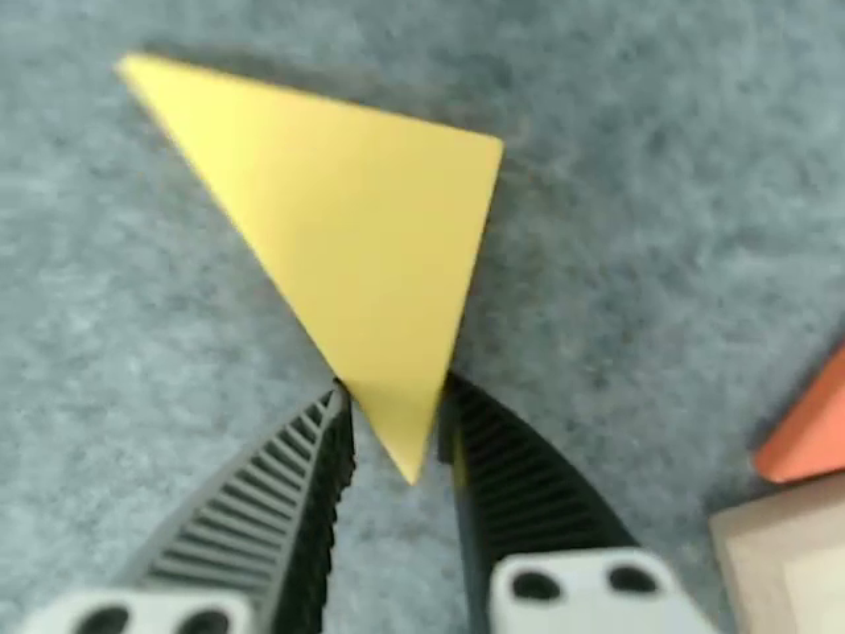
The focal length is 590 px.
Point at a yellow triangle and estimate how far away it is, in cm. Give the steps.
Position in the image: (357, 204)
Endpoints: (266, 271), (466, 130)
Span in the image = √((466 - 266)² + (271 - 130)²) = 245 px
True span ≈ 4.8 cm
Depth = focal length · true span / span in the image = 590 · 4.8 / 245 = 11.6 cm
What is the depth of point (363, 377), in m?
0.126
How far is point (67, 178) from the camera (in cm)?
12.6
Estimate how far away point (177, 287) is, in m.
0.131
